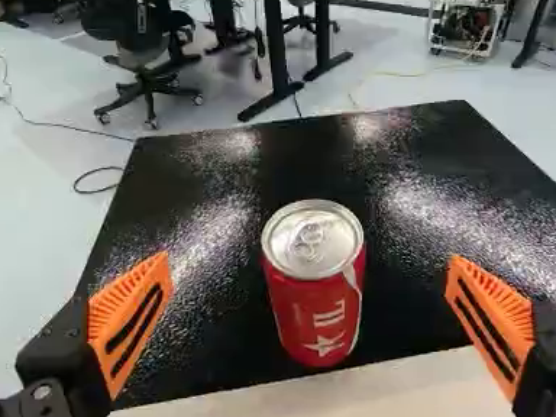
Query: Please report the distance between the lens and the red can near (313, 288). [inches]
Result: 7.1 in
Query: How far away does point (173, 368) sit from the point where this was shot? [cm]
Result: 26.3 cm
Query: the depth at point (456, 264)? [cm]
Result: 16.6 cm
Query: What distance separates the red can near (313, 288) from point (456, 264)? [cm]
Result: 7.3 cm
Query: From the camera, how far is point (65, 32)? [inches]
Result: 146.7 in
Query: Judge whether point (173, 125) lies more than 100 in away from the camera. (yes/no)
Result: no
